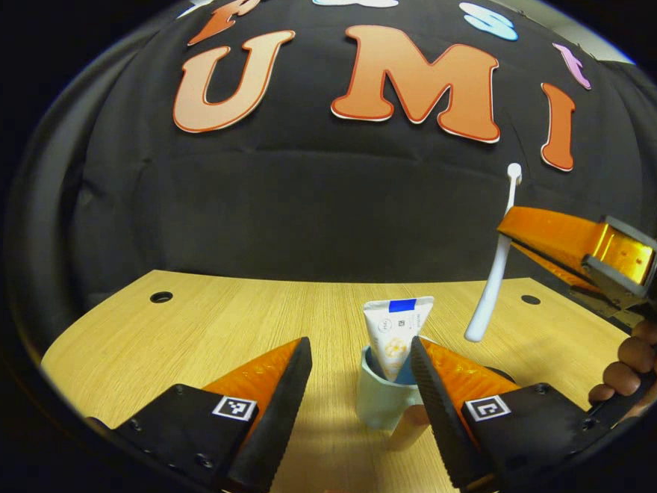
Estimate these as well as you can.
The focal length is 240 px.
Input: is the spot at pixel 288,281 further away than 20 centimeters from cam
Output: yes
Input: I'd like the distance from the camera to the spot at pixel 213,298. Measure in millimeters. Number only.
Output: 439
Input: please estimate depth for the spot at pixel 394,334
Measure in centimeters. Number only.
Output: 15.0
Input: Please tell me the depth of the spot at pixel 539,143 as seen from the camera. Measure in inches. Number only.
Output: 14.0
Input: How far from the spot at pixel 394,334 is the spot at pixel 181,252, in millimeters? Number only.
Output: 575
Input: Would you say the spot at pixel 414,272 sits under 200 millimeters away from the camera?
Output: no
